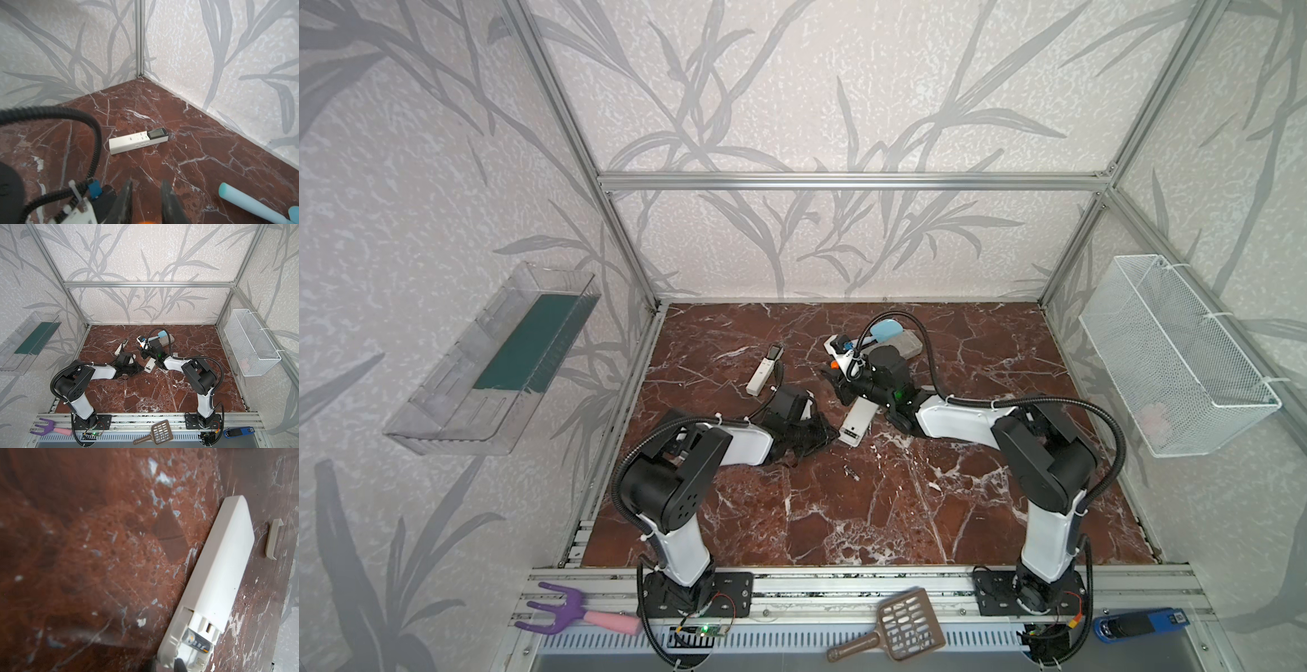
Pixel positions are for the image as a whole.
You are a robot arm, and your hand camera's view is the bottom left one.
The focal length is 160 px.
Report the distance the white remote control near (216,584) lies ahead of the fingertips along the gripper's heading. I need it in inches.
Approx. 1.2 inches
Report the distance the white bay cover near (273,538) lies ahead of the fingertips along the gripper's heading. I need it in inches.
Approx. 6.9 inches
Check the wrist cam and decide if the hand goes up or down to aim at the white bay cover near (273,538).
Up
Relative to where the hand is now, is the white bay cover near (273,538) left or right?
Right
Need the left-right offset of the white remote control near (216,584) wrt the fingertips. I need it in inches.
Right: 1.4 inches
